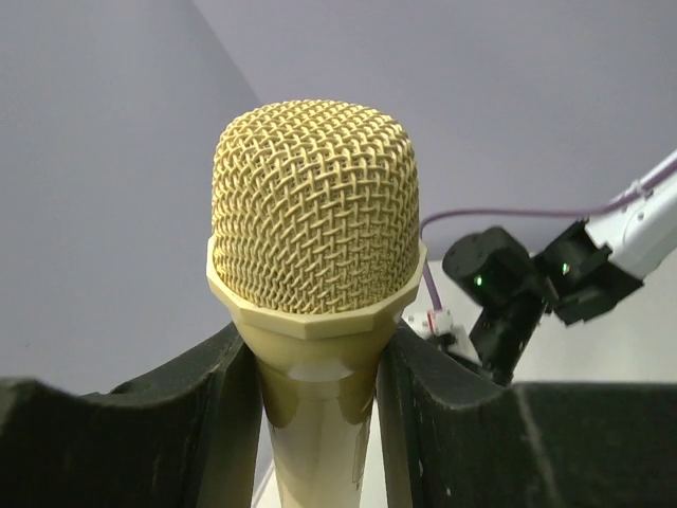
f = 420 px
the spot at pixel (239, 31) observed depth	0.812m.
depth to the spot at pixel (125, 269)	0.642m.
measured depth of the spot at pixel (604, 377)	0.626m.
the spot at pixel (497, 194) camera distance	0.852m.
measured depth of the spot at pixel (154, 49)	0.700m.
